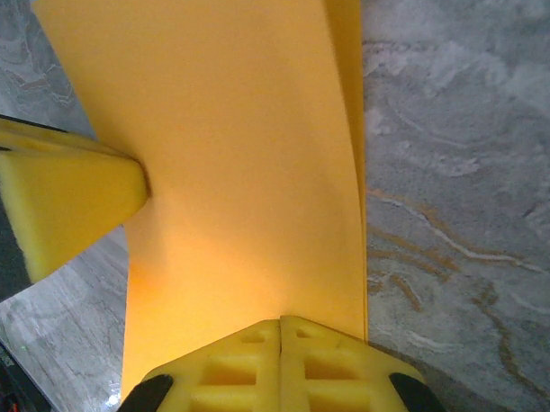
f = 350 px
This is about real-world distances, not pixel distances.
Question: Tell me how far it is between pixel x=161, y=152 and pixel x=5, y=296.
Answer: 5.6 cm

Question: Which is farther out, pixel x=210, y=128 or pixel x=58, y=119?
Answer: pixel x=58, y=119

Question: So how far away from us is pixel x=5, y=296 in this picture?
Answer: 9.2 cm

Question: Using depth, how far is pixel x=328, y=51 from pixel x=46, y=19?
Answer: 12.0 cm

Question: Between pixel x=282, y=320 and pixel x=210, y=128, what's the distance?
Answer: 5.2 cm

Question: Compute the depth of pixel x=328, y=51 in camera coordinates.
Answer: 6.6 cm

